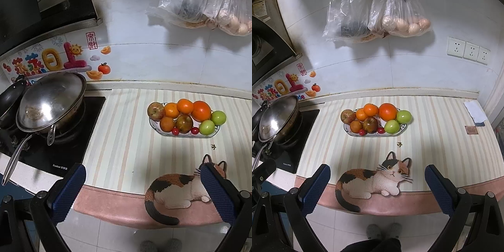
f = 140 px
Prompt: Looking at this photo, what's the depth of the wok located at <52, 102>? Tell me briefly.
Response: Roughly 41.4 cm from the viewpoint.

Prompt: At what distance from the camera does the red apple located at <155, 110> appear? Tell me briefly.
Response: 47.6 cm or so.

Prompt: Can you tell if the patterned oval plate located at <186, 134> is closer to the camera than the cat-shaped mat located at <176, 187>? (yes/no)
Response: No.

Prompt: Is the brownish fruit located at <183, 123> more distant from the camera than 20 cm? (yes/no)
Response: Yes.

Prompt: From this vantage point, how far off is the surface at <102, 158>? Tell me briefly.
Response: 47.6 cm from the camera.

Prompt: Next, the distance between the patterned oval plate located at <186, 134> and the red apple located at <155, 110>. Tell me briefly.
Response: Looks like 13.9 cm.

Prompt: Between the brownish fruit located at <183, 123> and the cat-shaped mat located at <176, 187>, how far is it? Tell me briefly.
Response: About 21.1 cm.

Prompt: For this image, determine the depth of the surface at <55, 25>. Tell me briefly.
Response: Around 37.9 cm.

